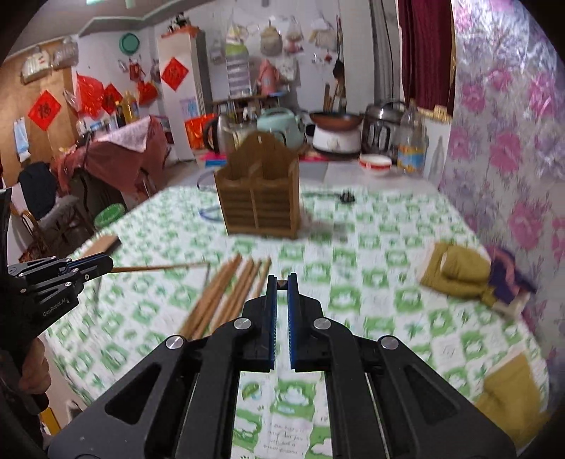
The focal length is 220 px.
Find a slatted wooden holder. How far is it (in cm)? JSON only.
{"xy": [257, 182], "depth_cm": 36.7}
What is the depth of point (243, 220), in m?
0.42
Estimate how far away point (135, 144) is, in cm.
144.2
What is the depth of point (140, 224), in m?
0.50
